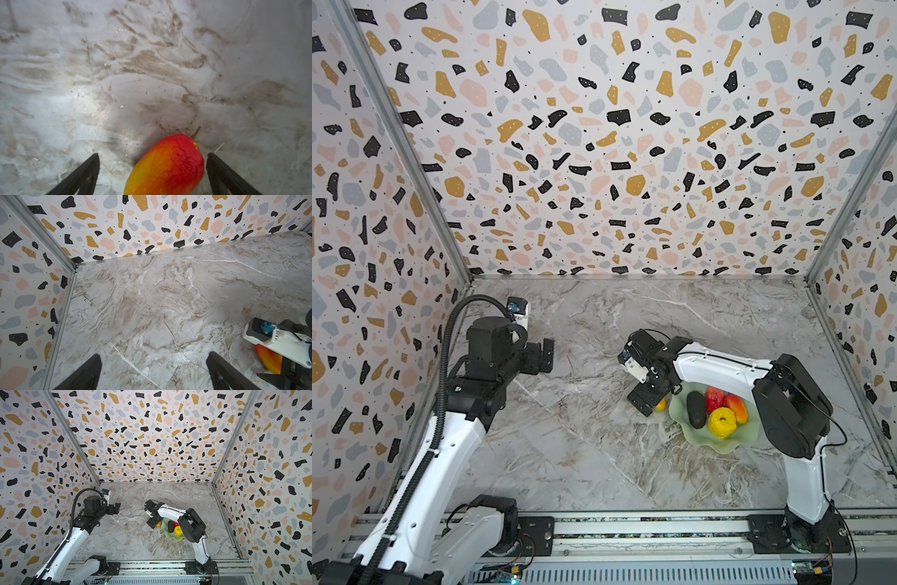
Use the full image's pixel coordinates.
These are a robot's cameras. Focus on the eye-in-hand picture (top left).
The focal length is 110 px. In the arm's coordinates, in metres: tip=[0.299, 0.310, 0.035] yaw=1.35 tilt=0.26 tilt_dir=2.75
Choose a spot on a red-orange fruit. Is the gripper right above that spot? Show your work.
Red-orange fruit: pixel (168, 168)
Where the gripper would land: (152, 159)
Gap right in the image ≈ 0.012 m
Gap up in the image ≈ 0.003 m
Image right, in the arm's axes = (cos(yaw), sin(yaw)) = (cos(1.35), sin(1.35)) = (0.219, 0.976)
Image up, in the arm's axes = (-sin(yaw), cos(yaw)) = (-0.976, 0.219)
Move = gap right × image right + gap up × image up = 0.012 × (0.219, 0.976) + 0.003 × (-0.976, 0.219) = (0.000, 0.012) m
Goal = tip + move = (0.299, 0.310) + (0.000, 0.012) = (0.299, 0.322) m
Length of the move = √(0.000² + 0.012²) = 0.012 m
Lined up (within 0.02 m)? 0.012 < 0.02, so yes
